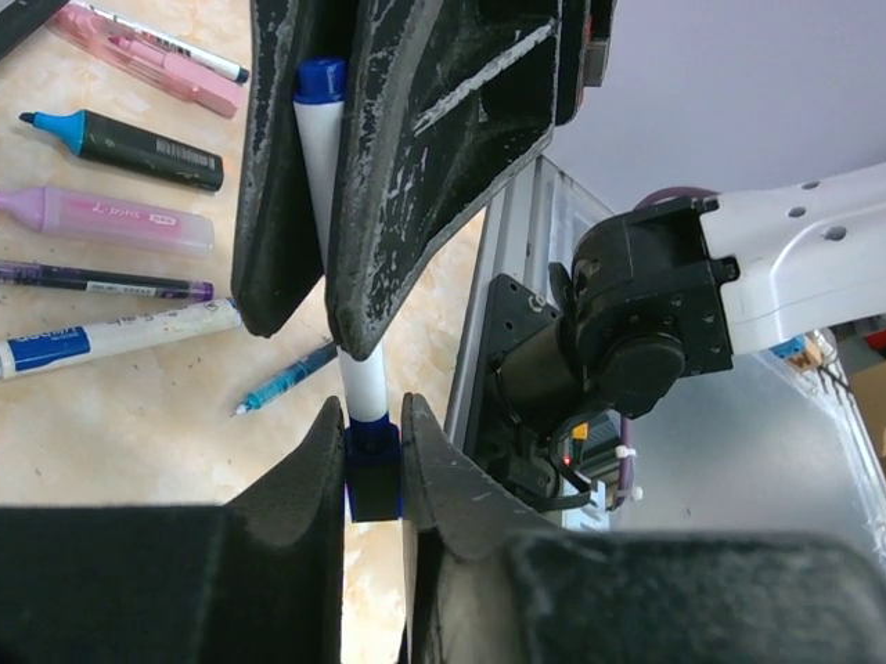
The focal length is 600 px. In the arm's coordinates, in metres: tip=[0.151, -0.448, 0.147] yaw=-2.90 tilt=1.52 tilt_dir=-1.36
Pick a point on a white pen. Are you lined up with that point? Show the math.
White pen: at (33, 353)
Where the gripper would land, going straight down: (204, 549)
Gap right in the image ~ -0.083 m
Gap up in the image ~ 0.056 m
Image right, in the arm's axes = (cos(yaw), sin(yaw)) = (cos(-2.90), sin(-2.90)) = (-0.971, -0.239)
Image up, in the arm's axes = (-sin(yaw), cos(yaw)) = (0.239, -0.971)
Move = gap right * image right + gap up * image up = -0.083 * (-0.971, -0.239) + 0.056 * (0.239, -0.971) = (0.094, -0.035) m
New position = tip + move = (0.151, -0.448) + (0.094, -0.035) = (0.245, -0.483) m
Distance to move = sqrt(0.094**2 + (-0.035)**2) = 0.100 m
Lined up (within 0.02 m)? 0.100 >= 0.02, so no
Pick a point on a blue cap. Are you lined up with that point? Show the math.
Blue cap: at (323, 72)
Where the gripper would land, going straight down: (204, 549)
Gap right in the image ~ -0.050 m (measured parallel to the ground, though from here the point appears right of the landing spot)
Gap up in the image ~ 0.012 m
Image right, in the arm's axes = (cos(yaw), sin(yaw)) = (cos(-2.90), sin(-2.90)) = (-0.971, -0.239)
Image up, in the arm's axes = (-sin(yaw), cos(yaw)) = (0.239, -0.971)
Move = gap right * image right + gap up * image up = -0.050 * (-0.971, -0.239) + 0.012 * (0.239, -0.971) = (0.051, 0.000) m
New position = tip + move = (0.151, -0.448) + (0.051, 0.000) = (0.202, -0.448) m
Distance to move = sqrt(0.051**2 + 0.000**2) = 0.051 m
Lined up (within 0.02 m)? 0.051 >= 0.02, so no
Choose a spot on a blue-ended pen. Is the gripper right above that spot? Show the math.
Blue-ended pen: at (290, 376)
Where the gripper would land, going straight down: (204, 549)
Gap right in the image ~ 0.025 m
Gap up in the image ~ 0.086 m
Image right, in the arm's axes = (cos(yaw), sin(yaw)) = (cos(-2.90), sin(-2.90)) = (-0.971, -0.239)
Image up, in the arm's axes = (-sin(yaw), cos(yaw)) = (0.239, -0.971)
Move = gap right * image right + gap up * image up = 0.025 * (-0.971, -0.239) + 0.086 * (0.239, -0.971) = (-0.004, -0.089) m
New position = tip + move = (0.151, -0.448) + (-0.004, -0.089) = (0.147, -0.537) m
Distance to move = sqrt((-0.004)**2 + (-0.089)**2) = 0.089 m
Lined up (within 0.02 m)? 0.089 >= 0.02, so no
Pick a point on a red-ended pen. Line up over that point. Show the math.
Red-ended pen: at (172, 69)
Where the gripper would land, going straight down: (204, 549)
Gap right in the image ~ -0.074 m
Gap up in the image ~ 0.260 m
Image right, in the arm's axes = (cos(yaw), sin(yaw)) = (cos(-2.90), sin(-2.90)) = (-0.971, -0.239)
Image up, in the arm's axes = (-sin(yaw), cos(yaw)) = (0.239, -0.971)
Move = gap right * image right + gap up * image up = -0.074 * (-0.971, -0.239) + 0.260 * (0.239, -0.971) = (0.134, -0.235) m
New position = tip + move = (0.151, -0.448) + (0.134, -0.235) = (0.285, -0.683) m
Distance to move = sqrt(0.134**2 + (-0.235)**2) = 0.271 m
Lined up to begin with (within 0.02 m)? 0.271 >= 0.02, so no
